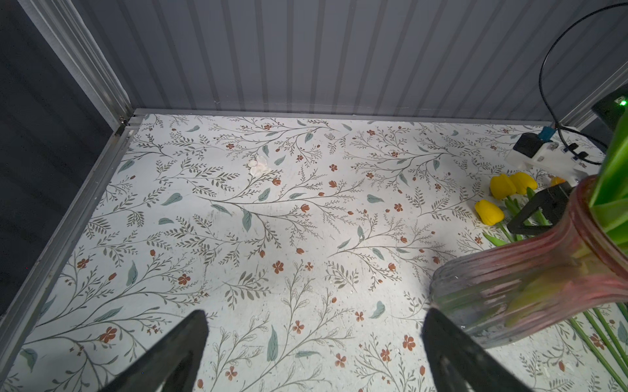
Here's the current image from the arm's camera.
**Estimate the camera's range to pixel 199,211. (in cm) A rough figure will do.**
36 cm

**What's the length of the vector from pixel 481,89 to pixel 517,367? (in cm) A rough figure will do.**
54 cm

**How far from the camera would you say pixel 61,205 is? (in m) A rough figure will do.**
0.37 m

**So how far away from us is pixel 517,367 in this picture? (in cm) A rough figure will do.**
28 cm

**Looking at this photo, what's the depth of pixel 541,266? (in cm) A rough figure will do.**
19 cm

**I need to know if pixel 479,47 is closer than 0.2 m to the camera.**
No

